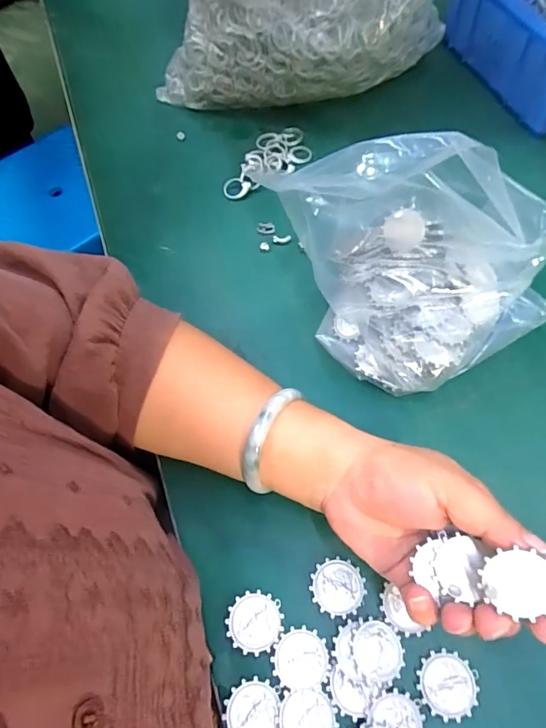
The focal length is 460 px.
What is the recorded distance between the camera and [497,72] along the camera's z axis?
0.51 meters

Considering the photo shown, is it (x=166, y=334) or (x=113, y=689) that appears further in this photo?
(x=166, y=334)

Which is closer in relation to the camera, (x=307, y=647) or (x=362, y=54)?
(x=307, y=647)

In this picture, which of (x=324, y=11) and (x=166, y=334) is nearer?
(x=166, y=334)

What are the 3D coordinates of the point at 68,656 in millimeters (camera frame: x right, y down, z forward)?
(-81, 117, 175)

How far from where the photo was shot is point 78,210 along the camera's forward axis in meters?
0.80

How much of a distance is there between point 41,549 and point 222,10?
1.444 feet

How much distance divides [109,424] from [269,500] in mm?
116

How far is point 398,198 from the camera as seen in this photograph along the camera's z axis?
1.115 ft

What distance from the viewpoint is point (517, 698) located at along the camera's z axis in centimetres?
25.2

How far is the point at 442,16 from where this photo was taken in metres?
0.55

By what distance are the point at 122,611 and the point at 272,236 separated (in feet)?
1.05

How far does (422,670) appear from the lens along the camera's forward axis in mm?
256

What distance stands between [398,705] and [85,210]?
803 millimetres

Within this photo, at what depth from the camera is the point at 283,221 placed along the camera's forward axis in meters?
0.42

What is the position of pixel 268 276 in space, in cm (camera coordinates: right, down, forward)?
(-0.4, -7.1, 40.1)

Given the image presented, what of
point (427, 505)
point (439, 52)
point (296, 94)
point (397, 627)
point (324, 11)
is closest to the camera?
point (427, 505)

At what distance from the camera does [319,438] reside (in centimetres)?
25.8

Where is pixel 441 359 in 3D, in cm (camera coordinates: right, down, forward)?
(11.3, -0.1, 30.9)

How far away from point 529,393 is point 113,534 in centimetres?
30.0

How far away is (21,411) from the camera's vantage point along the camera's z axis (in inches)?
8.79

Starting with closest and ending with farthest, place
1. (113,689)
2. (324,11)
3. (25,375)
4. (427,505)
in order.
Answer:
1. (113,689)
2. (427,505)
3. (25,375)
4. (324,11)

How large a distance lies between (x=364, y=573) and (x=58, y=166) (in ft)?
2.72
